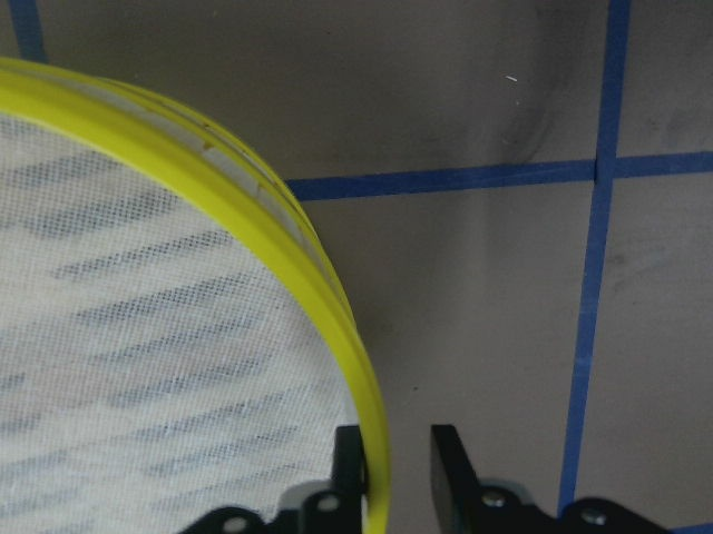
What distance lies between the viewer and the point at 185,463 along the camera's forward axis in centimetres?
18.3

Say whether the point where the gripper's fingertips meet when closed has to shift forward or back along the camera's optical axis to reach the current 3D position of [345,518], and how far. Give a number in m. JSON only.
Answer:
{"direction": "back", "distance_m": 0.053}

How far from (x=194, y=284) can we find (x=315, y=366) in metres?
0.051

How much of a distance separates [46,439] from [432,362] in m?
0.173

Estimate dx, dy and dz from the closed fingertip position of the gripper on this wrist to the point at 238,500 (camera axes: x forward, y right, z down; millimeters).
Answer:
(27, -56, 26)

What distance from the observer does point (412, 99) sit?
22.1cm

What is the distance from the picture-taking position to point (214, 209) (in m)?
0.115

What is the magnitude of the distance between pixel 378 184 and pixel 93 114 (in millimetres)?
133

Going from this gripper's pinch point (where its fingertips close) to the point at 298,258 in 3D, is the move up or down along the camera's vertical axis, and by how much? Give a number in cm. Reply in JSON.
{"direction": "up", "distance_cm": 6.1}

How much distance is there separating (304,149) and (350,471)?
14.0 cm

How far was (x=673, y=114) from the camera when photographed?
0.779ft

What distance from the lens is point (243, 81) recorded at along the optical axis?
211 mm

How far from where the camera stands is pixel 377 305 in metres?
0.251

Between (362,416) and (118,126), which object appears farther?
(362,416)

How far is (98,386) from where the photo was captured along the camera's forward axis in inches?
8.00

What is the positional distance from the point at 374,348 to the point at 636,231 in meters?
0.142

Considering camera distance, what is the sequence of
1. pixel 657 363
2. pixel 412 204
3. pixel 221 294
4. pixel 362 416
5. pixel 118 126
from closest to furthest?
pixel 118 126
pixel 362 416
pixel 221 294
pixel 412 204
pixel 657 363

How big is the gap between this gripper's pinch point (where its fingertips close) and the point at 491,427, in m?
0.140

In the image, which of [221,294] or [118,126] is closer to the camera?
[118,126]

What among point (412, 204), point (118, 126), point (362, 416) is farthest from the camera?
point (412, 204)

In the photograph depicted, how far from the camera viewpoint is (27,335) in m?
0.194

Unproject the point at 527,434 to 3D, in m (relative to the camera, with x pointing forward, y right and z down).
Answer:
(0.287, 0.092, 0.095)

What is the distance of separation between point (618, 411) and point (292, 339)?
0.700ft

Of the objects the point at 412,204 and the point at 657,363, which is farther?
the point at 657,363

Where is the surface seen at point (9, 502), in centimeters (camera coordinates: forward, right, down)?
(18.5, -12.8, 8.7)

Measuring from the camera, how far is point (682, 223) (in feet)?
0.840

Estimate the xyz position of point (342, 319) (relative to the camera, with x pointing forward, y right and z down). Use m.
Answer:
(0.130, -0.005, 0.014)
